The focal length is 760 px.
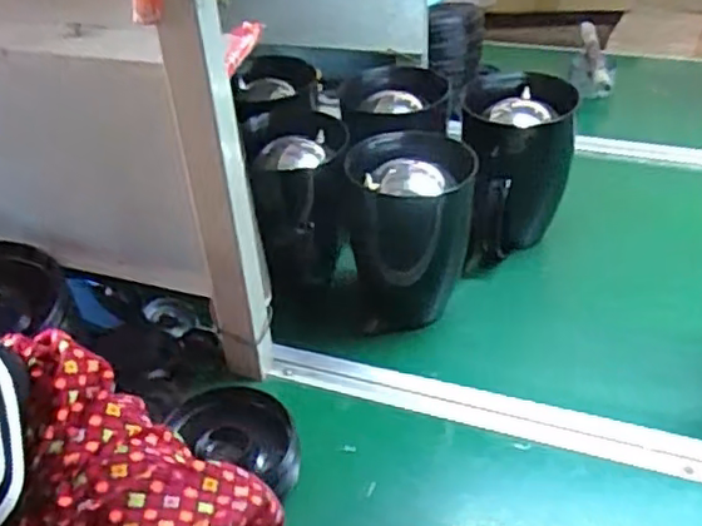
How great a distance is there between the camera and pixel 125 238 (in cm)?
77.5

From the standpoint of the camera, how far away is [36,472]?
1.235 ft

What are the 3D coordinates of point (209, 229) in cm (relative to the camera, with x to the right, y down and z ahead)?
(-13.2, -3.1, 71.1)

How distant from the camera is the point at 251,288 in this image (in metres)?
0.720

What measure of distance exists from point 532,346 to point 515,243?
0.163 m

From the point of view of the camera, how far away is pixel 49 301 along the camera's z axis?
645 mm

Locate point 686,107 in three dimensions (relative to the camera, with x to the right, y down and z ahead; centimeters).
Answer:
(54.5, -25.4, 125.5)

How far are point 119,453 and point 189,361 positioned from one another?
1.319 ft

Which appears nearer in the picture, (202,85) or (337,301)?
(202,85)

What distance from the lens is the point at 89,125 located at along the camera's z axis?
2.300 ft

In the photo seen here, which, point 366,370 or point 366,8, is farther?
point 366,8

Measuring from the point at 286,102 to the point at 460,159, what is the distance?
25.2 centimetres

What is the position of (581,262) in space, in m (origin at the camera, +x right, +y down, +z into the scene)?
(0.270, -0.001, 0.901)

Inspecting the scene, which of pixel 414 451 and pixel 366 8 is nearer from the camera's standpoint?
pixel 414 451

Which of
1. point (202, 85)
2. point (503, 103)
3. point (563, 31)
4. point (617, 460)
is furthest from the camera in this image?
point (563, 31)

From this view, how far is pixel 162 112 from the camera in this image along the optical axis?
64.3cm

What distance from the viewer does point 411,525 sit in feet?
2.106

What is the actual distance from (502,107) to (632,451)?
1.282ft

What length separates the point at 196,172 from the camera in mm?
672

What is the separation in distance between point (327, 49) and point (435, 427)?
653 mm

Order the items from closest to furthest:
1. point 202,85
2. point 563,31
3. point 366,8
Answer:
point 202,85
point 366,8
point 563,31

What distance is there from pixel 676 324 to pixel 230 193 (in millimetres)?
491

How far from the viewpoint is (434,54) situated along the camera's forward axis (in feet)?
3.989
